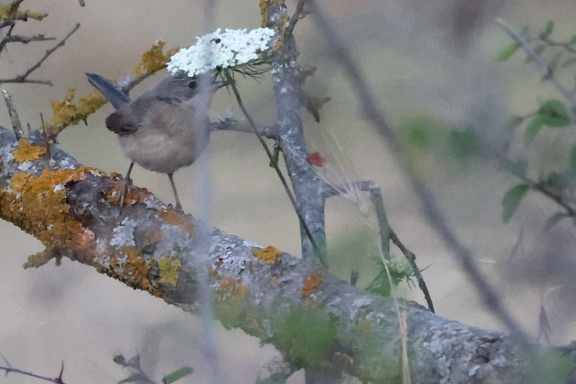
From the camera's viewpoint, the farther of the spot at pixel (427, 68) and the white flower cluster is the white flower cluster.
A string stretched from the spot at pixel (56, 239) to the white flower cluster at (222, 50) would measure 8 inches.
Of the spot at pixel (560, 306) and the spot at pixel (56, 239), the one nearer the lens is the spot at pixel (560, 306).
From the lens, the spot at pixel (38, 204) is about 23 inches away.
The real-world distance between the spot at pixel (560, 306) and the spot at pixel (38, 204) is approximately 14 inches.
